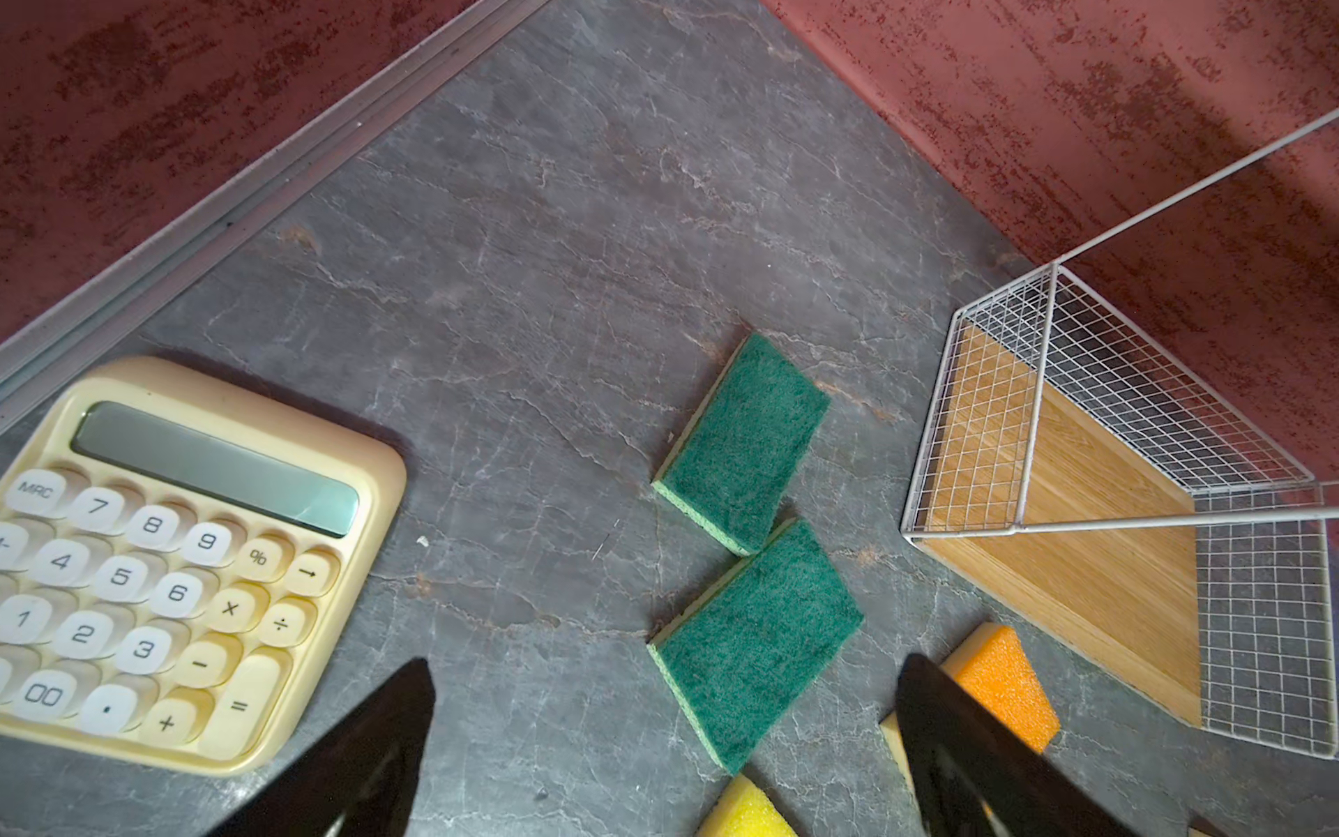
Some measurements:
(1) For a viewer looking at a mirror reflection of this photo, which item sits on the right-hand side, the orange-topped sponge seen at (987, 667) or the cream calculator seen at (197, 510)?
Solution: the cream calculator
(2) Which is horizontally closer to the right edge of the image, the green sponge seen at (760, 635) or the cream calculator seen at (197, 510)?
Solution: the green sponge
(3) Suppose a person claims the orange-topped sponge seen at (987, 667) is farther from the lens than the cream calculator seen at (197, 510). Is that person right or wrong?
Solution: right
(4) Sweeping your eyes across the image from right to left, which do you reach first, the orange-topped sponge seen at (987, 667) or the green sponge seen at (760, 635)?
Solution: the orange-topped sponge
